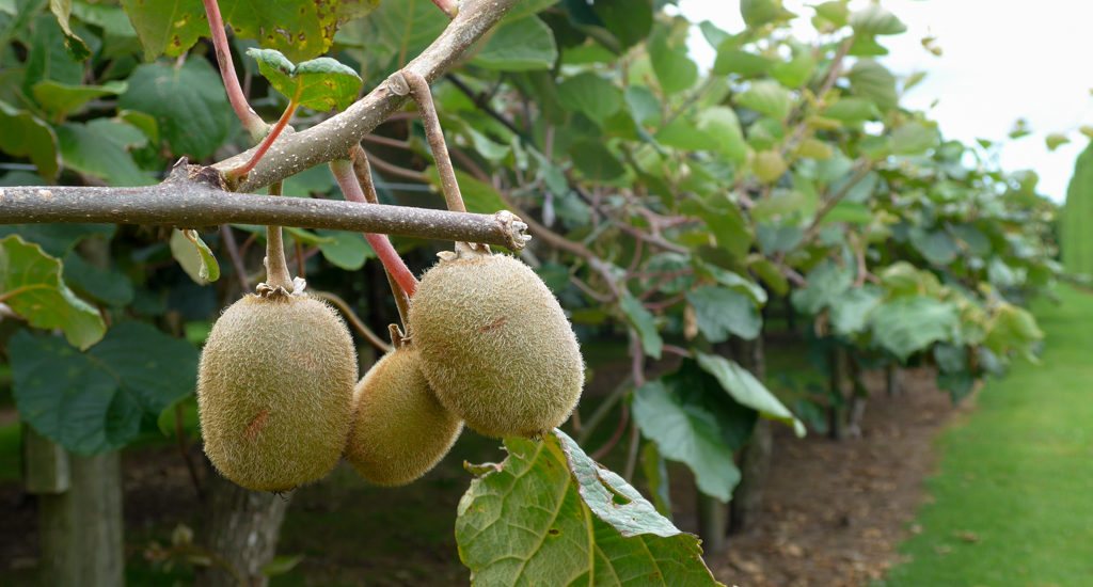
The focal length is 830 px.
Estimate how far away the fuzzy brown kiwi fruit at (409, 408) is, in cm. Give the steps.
Edges: (362, 378), (426, 473)
Physical span ≈ 11.4 cm
Apparent span = √((426 - 362)² + (473 - 378)²) = 115 px
Depth = focal length · physical span / apparent span = 830 · 11.4 / 115 = 82.3 cm
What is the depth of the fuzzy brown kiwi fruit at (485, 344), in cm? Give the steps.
Edges: (495, 253), (495, 437)
Physical span ≈ 16.1 cm
Apparent span = 437 - 253 = 184 px
Depth = focal length · physical span / apparent span = 830 · 16.1 / 184 = 72.6 cm
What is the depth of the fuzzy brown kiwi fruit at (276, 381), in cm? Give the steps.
Edges: (276, 295), (276, 492)
Physical span ≈ 18.0 cm
Apparent span = 492 - 295 = 197 px
Depth = focal length · physical span / apparent span = 830 · 18.0 / 197 = 75.8 cm
